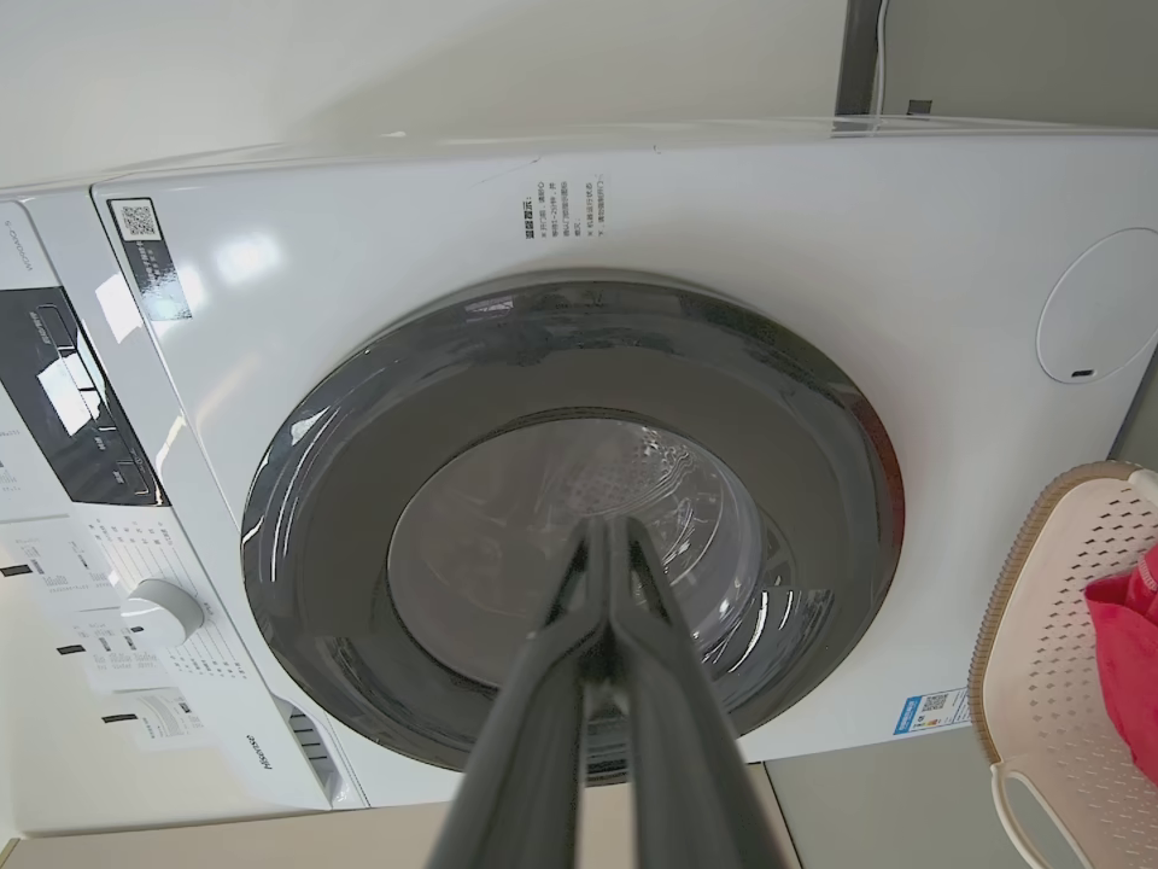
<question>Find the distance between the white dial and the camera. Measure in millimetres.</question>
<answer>476 mm</answer>
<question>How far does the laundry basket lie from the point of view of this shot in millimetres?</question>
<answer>412 mm</answer>
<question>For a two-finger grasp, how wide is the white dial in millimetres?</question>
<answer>56 mm</answer>
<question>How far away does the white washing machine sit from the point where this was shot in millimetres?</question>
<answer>363 mm</answer>
